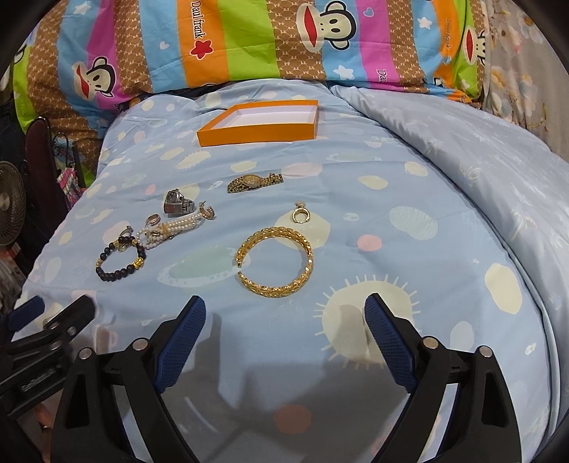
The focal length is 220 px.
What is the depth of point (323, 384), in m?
0.10
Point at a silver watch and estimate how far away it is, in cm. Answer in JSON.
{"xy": [177, 204], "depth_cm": 21.1}
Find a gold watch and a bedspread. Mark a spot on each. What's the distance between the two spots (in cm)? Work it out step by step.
Gold watch: pixel (254, 182), depth ≈ 23.4 cm
Bedspread: pixel (444, 177), depth ≈ 23.2 cm
Gap in the image plane ≈ 24.7 cm
Depth gap = 23.4 − 23.2 = 0.2 cm
Total distance = √(gap in the image plane² + depth gap²) = √(24.7² + 0.2²) = 24.7 cm
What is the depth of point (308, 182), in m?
0.23
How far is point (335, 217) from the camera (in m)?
0.19
